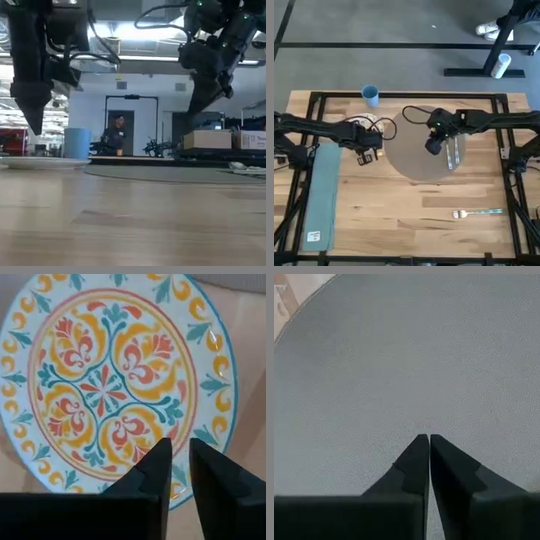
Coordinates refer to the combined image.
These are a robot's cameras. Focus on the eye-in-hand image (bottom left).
For the spot at column 53, row 370 versus the spot at column 262, row 425, the deeper object is the spot at column 53, row 370.
In this image, the depth of the colourful patterned plate @ column 108, row 384 is roughly 195 millimetres.
From where the picture was taken, the spot at column 188, row 500 is about 182 millimetres away.
Judging by eye, the spot at column 94, row 420 is 207 millimetres from the camera.
The spot at column 80, row 445 is more remote from the camera than the spot at column 223, row 389 by 62 millimetres.
